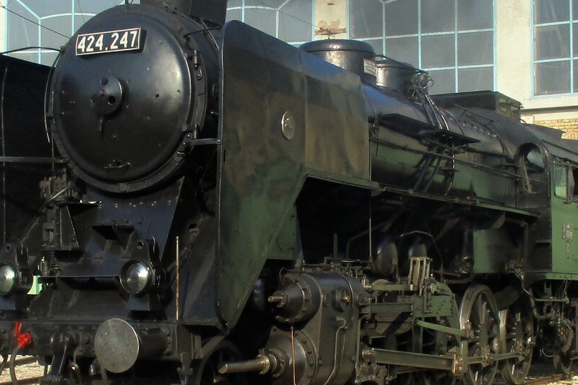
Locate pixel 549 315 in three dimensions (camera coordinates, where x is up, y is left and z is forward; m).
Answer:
(-1.62, -3.42, 11.95)

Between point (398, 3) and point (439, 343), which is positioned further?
point (398, 3)

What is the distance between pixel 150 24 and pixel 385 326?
130 inches

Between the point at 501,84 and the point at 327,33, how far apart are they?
13.6 feet

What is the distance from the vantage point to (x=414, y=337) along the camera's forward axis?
8.90m

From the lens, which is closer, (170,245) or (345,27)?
(170,245)

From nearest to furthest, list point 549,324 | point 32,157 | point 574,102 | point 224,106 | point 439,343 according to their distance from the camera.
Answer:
1. point 224,106
2. point 32,157
3. point 439,343
4. point 549,324
5. point 574,102

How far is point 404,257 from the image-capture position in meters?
9.06

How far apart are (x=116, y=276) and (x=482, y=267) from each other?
5040mm

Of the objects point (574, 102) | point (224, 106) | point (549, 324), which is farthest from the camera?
point (574, 102)

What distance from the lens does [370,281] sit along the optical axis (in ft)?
26.5

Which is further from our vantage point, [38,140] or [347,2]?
[347,2]

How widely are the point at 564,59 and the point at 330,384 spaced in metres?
13.7

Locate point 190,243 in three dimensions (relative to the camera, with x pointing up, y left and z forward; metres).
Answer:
(-0.37, 0.71, 6.74)

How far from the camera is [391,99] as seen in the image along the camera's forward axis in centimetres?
926

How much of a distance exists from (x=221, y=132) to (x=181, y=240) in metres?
1.01

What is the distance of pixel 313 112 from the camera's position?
7279 mm

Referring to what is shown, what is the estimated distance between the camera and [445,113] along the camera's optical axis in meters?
10.3

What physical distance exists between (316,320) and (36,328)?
6.64 feet

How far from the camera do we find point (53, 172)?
7612 mm

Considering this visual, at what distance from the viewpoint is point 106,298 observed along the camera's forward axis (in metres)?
6.82

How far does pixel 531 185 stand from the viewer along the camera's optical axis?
11.5 meters

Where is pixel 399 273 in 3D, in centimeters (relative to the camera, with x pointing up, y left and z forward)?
(-80, -108, 899)
